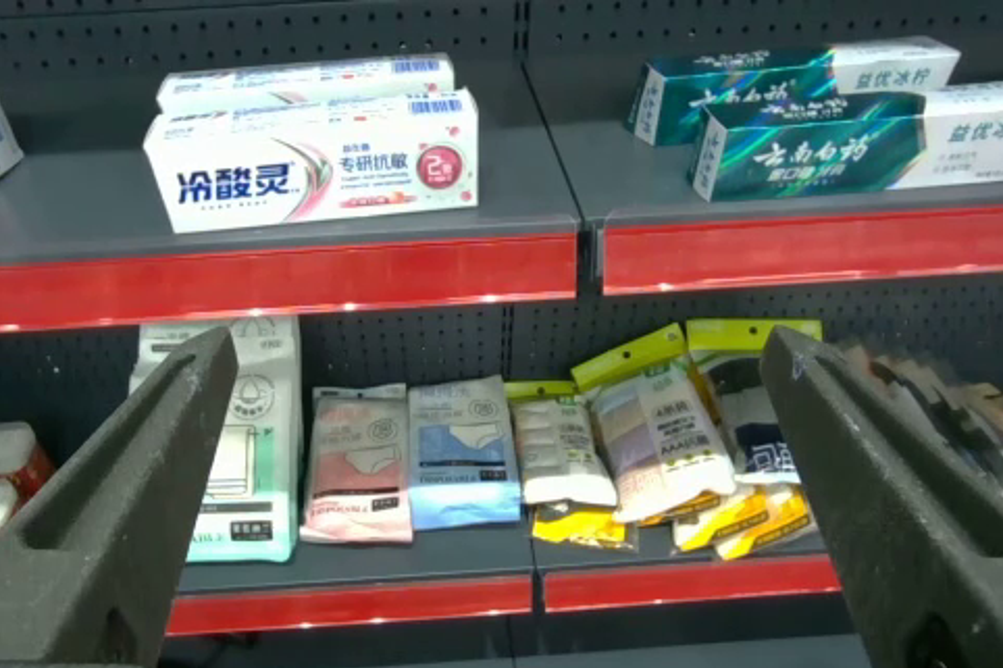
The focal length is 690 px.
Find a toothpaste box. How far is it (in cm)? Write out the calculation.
Pixel: (762, 75)
Edge pixels: (634, 104), (947, 78)
Size in pixels = √((947 - 634)² + (104 - 78)²) = 314 px
Real size ≈ 22.2 cm
Depth = focal length × real size / size in pixels = 690 × 22.2 / 314 = 48.8 cm
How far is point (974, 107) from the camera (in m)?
0.408
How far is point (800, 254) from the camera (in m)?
0.417
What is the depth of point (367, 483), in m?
0.746
